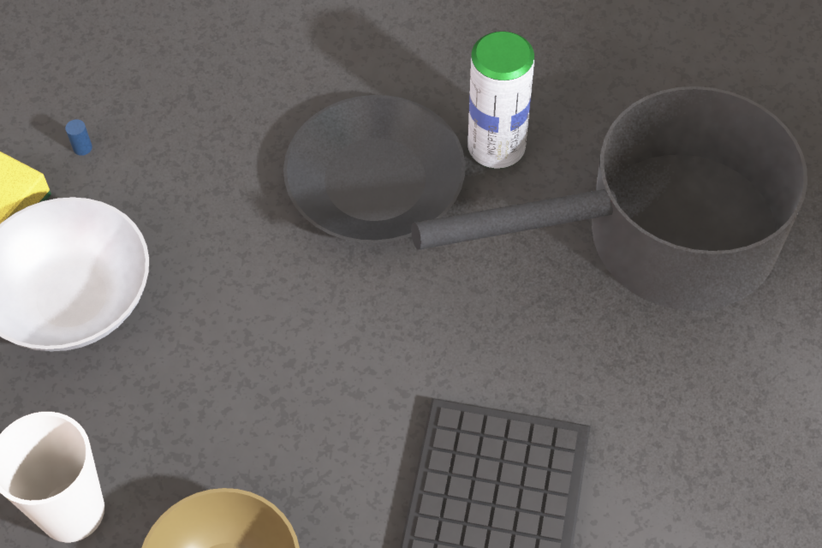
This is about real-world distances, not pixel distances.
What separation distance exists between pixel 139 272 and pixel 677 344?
460mm

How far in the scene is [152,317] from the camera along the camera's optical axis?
1182mm

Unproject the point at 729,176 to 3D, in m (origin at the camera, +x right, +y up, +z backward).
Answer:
(0.288, 0.088, -1.246)

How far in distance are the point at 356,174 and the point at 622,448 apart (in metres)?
0.35

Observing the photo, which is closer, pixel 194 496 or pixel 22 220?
pixel 194 496

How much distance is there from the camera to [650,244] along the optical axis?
43.84 inches

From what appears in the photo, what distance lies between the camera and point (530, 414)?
44.49 inches

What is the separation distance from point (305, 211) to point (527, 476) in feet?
1.01

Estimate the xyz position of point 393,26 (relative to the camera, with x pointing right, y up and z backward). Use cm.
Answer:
(-1.7, 24.1, -134.8)

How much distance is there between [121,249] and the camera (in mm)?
1195

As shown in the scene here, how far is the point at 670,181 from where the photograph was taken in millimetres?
1244

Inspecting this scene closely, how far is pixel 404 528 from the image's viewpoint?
1.07 m

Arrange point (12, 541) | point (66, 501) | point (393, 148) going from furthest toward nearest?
1. point (393, 148)
2. point (12, 541)
3. point (66, 501)

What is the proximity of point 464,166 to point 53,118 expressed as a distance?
39.1cm

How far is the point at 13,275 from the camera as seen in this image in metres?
1.19

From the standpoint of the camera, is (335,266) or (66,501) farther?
(335,266)

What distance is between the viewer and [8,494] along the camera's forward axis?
3.236ft
